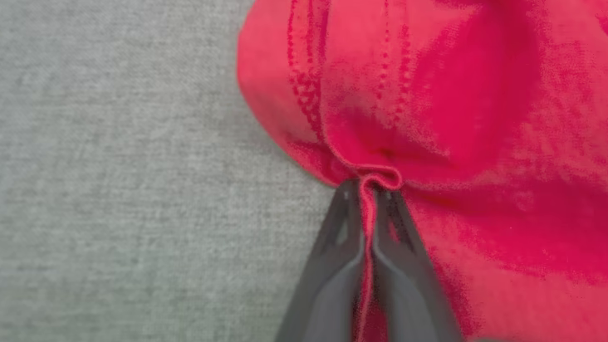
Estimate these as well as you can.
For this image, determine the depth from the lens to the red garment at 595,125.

Approximately 7.9 centimetres

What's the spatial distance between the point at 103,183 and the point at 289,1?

Approximately 7.1 centimetres

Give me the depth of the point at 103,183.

Approximately 11.0 centimetres

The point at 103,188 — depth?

Approximately 10.9 centimetres

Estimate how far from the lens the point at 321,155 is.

Approximately 10.5 centimetres

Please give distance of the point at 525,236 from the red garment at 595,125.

Approximately 3.0 centimetres

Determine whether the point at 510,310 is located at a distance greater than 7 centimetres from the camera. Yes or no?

Yes

